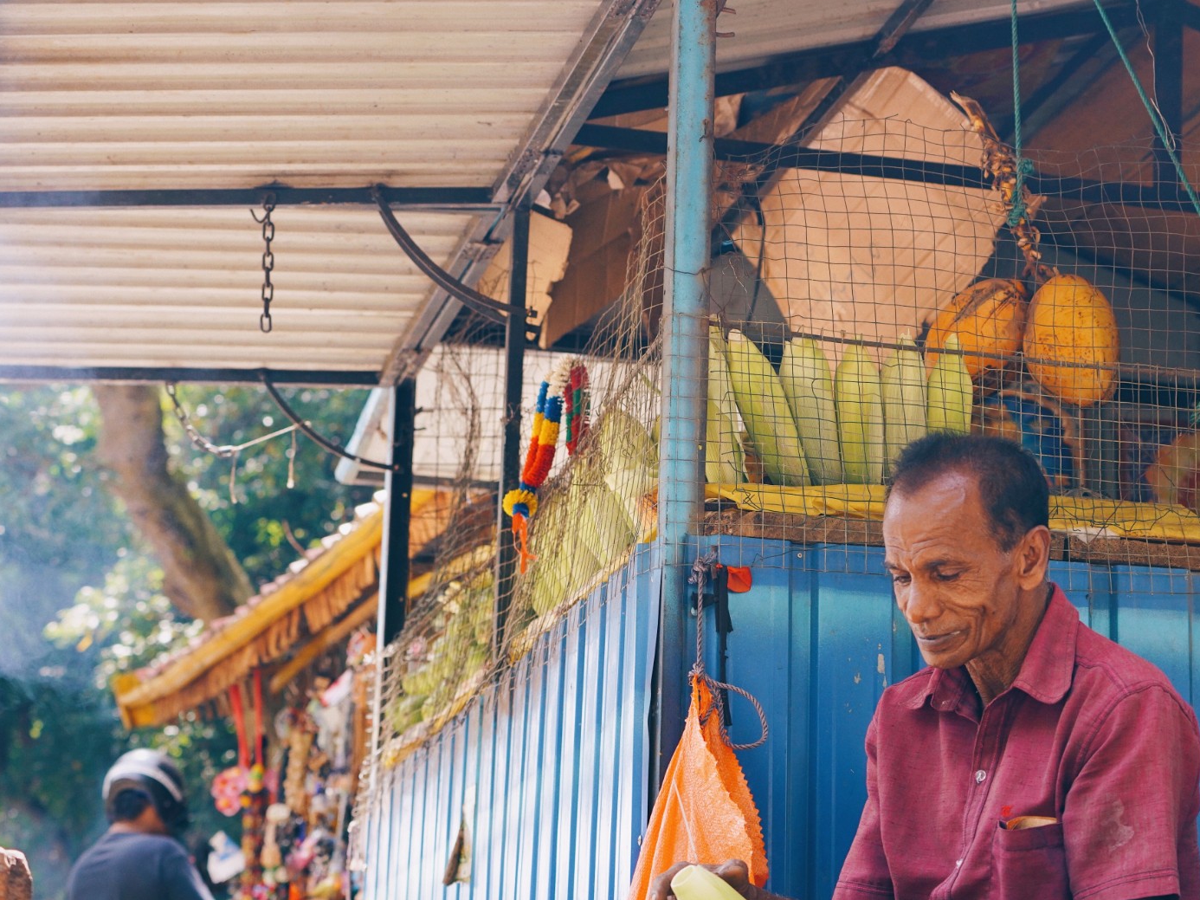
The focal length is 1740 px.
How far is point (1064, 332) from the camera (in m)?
4.816
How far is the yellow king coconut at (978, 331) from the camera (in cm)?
499.6
